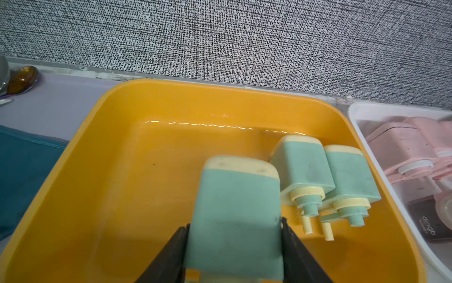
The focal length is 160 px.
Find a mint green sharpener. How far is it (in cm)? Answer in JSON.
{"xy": [237, 196], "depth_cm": 8.5}
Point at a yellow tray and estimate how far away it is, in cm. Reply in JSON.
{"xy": [171, 97], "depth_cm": 24.3}
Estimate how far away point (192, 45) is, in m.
0.342
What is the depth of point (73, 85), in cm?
28.8
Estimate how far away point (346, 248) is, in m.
0.206
